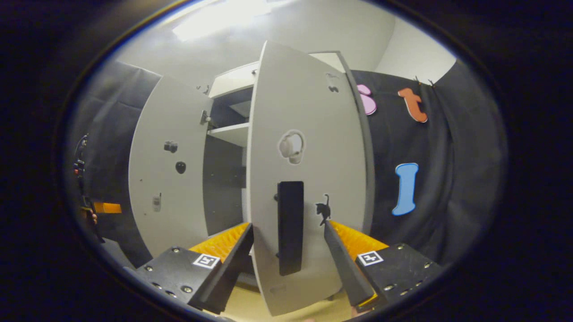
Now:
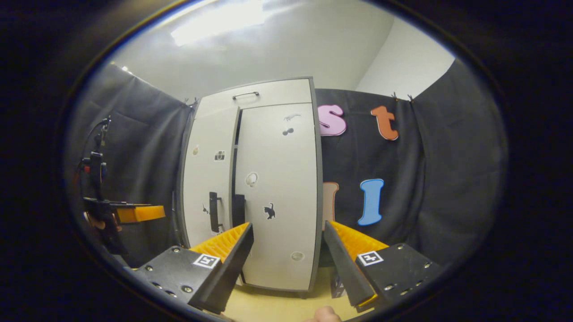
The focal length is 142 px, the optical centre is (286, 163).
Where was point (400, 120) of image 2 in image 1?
[426, 103]
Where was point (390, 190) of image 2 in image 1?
[424, 176]
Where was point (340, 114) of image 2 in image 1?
[368, 94]
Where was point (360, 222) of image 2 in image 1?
[394, 211]
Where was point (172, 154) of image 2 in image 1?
hidden
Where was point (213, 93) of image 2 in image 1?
[228, 72]
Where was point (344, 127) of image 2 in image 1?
[374, 107]
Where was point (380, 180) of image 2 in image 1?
[415, 165]
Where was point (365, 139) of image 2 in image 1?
[397, 120]
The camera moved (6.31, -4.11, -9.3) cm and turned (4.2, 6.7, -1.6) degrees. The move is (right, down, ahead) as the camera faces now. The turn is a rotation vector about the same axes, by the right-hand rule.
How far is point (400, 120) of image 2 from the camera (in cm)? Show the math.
Match in image 1: (426, 103)
Lens distortion: too large to triangulate
Depth by eye ≈ 70.9 cm
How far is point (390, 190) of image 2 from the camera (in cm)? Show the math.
Match in image 1: (424, 176)
Lens distortion: too large to triangulate
Depth by eye ≈ 66.3 cm
